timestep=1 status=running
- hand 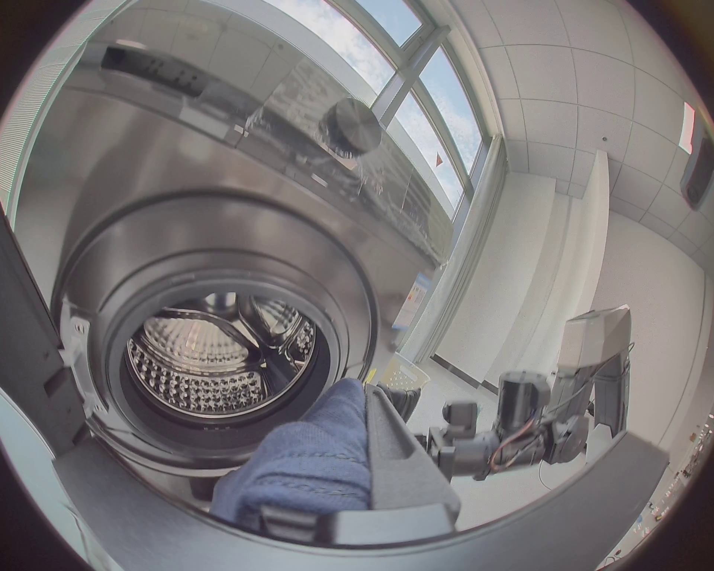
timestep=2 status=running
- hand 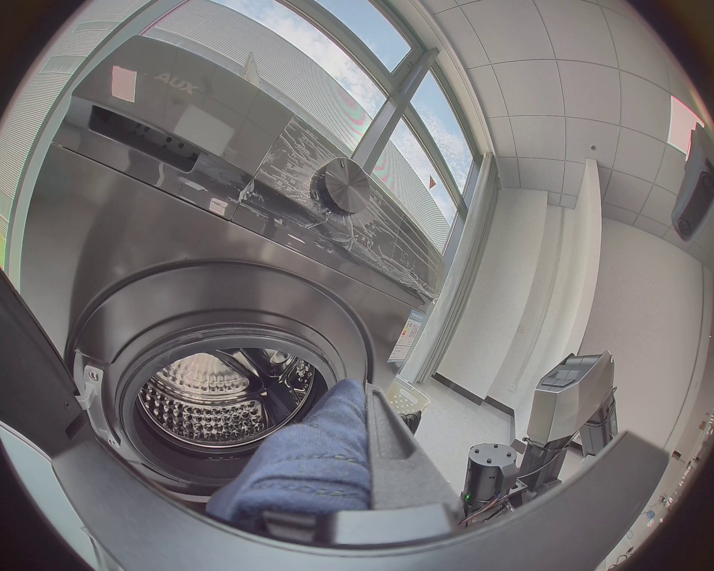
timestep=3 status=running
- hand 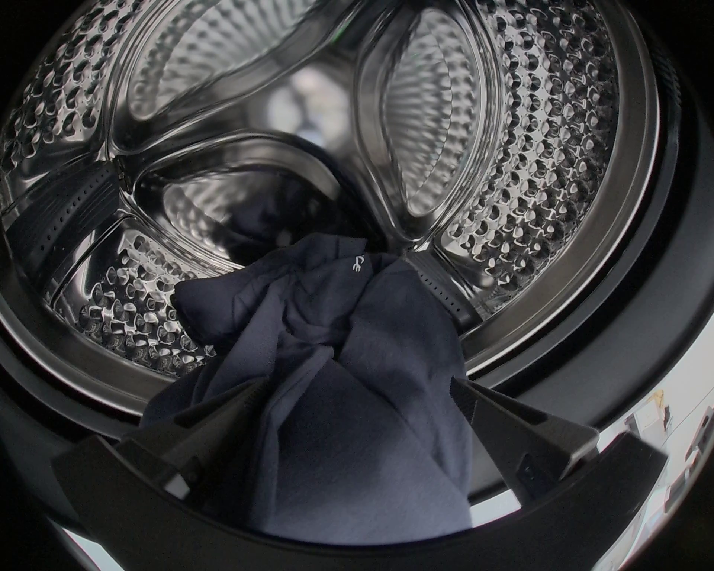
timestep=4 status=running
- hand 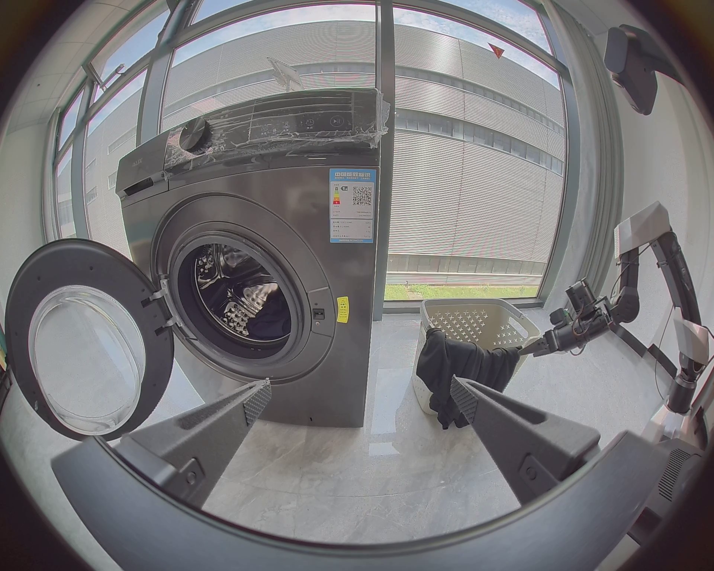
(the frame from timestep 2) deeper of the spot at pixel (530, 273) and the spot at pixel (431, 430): the spot at pixel (530, 273)
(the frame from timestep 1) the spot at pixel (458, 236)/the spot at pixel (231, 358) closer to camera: the spot at pixel (231, 358)
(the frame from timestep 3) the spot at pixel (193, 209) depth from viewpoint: 19 cm
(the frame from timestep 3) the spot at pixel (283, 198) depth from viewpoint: 22 cm
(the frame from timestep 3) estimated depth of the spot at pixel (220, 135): 14 cm
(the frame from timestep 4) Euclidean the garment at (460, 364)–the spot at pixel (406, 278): 82 cm
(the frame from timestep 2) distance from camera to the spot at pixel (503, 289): 194 cm
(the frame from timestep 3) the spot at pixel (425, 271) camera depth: 25 cm
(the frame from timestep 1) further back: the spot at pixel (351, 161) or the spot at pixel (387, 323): the spot at pixel (387, 323)
